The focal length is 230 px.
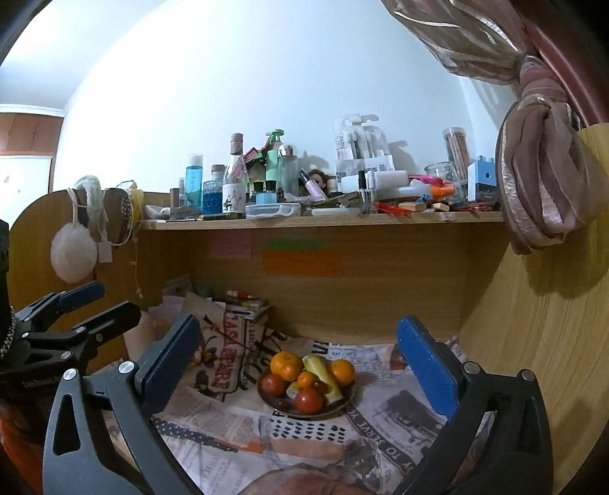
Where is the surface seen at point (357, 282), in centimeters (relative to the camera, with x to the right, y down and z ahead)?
(14.1, 7.2, 54.8)

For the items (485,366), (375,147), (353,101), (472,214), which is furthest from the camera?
(353,101)

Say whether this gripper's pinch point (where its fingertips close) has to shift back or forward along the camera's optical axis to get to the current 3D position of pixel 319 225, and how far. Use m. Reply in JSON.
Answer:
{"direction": "forward", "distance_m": 0.211}

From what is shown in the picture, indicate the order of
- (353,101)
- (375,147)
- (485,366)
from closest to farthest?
1. (485,366)
2. (375,147)
3. (353,101)

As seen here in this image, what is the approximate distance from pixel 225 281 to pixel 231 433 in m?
0.438

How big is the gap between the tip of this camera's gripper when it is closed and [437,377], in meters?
0.082

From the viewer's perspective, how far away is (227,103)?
594 mm

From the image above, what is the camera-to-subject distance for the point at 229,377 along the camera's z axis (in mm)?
450

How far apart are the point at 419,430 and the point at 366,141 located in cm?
56.4

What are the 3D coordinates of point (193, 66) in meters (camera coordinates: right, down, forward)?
(-0.394, -0.698, 0.611)

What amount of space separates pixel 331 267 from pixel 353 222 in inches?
9.95

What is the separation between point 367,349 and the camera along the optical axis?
547mm

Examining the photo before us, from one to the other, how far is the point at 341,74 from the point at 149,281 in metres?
0.749

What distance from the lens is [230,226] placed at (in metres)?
0.383

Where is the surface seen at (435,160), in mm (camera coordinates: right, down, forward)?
(328, -220, 462)

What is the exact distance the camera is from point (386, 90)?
0.465m

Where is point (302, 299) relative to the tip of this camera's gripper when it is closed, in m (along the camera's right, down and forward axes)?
(0.009, 0.084, 0.467)

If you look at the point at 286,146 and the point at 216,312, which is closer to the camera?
the point at 286,146

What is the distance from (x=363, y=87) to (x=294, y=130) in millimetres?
219

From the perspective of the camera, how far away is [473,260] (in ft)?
1.371

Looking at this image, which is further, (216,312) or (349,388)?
(216,312)

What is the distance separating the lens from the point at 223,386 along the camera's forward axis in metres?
0.423

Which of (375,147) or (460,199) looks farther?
(375,147)

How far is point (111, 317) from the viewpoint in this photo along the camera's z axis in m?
0.111

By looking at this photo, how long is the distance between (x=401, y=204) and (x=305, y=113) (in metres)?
0.388

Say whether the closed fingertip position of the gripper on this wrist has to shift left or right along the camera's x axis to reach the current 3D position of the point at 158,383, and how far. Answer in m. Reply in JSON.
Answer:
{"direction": "left", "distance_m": 0.050}

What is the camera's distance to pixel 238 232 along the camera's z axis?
62.4 cm
